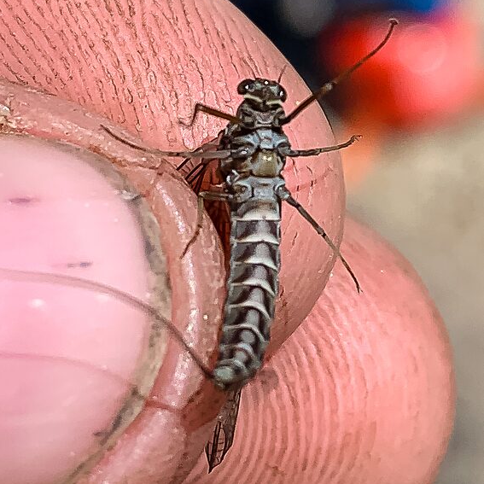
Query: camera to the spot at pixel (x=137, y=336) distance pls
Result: Somewhere near 3.0 cm.
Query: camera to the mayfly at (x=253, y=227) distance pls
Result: Somewhere near 3.3 cm.
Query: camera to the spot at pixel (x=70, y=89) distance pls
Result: Somewhere near 3.6 cm.
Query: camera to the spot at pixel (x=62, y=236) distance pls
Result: Somewhere near 3.0 cm.
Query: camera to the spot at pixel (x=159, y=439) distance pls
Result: Somewhere near 3.1 cm.
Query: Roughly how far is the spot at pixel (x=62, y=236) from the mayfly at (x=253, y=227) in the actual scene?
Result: It's about 0.6 cm.
